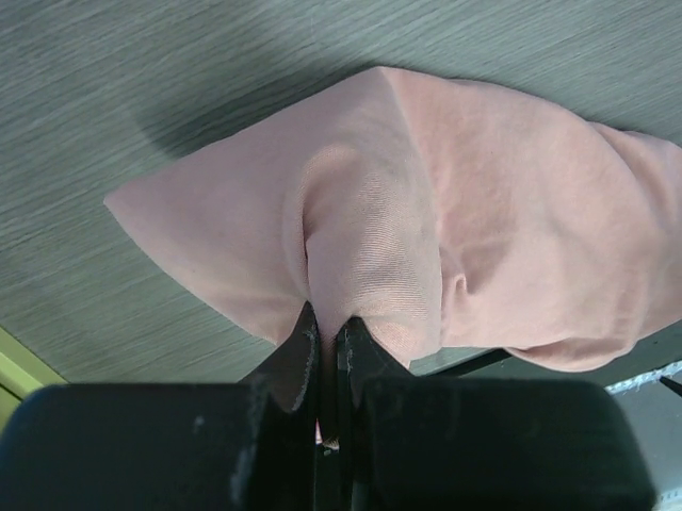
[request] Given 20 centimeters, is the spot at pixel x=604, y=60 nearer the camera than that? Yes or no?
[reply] No.
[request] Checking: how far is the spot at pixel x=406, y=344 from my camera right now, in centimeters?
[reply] Approx. 15.1 centimeters.
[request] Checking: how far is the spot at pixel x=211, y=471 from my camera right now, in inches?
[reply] Approx. 1.1 inches.
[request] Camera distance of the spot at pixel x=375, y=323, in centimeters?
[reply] Approx. 13.7 centimeters.
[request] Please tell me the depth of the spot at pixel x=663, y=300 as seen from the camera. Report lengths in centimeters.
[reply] Approx. 32.0 centimeters.
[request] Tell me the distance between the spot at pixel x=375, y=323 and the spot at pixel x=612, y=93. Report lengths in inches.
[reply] Approx. 8.9 inches.
